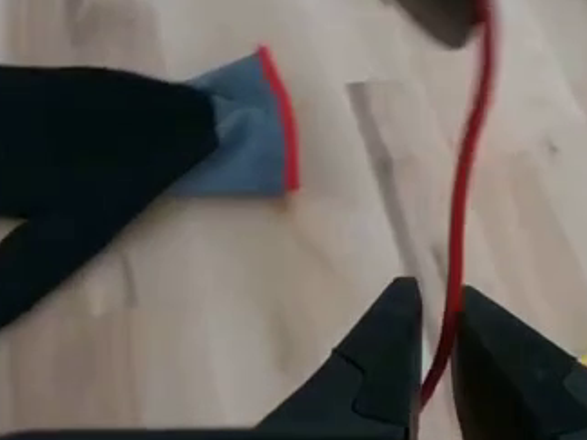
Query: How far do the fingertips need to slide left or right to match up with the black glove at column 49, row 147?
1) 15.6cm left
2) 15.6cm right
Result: 1
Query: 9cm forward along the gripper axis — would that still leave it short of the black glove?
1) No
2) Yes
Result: 2
